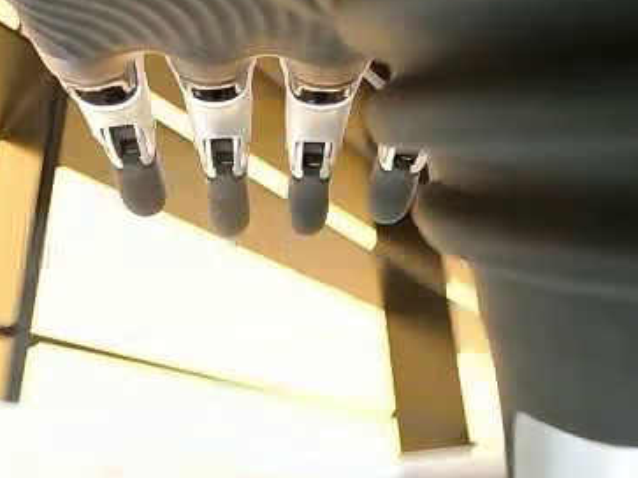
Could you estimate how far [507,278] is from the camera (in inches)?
2.73

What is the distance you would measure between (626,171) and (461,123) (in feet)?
0.051

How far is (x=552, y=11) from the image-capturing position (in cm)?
5.3

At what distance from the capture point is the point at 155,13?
0.080m

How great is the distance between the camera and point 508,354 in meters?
0.078

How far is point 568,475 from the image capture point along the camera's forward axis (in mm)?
82

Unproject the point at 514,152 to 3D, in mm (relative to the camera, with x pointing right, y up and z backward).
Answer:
(19, 8, -60)

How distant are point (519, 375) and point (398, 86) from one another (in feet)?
0.138

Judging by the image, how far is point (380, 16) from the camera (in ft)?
0.204

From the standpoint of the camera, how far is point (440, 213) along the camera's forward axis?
7.2 centimetres

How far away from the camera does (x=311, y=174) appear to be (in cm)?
17.7

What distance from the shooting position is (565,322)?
0.230 feet

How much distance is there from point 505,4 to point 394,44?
0.041 ft

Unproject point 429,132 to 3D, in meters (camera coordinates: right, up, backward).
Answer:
(0.012, 0.011, -0.065)

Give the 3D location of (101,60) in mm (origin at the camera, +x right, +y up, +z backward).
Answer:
(-37, 30, -95)
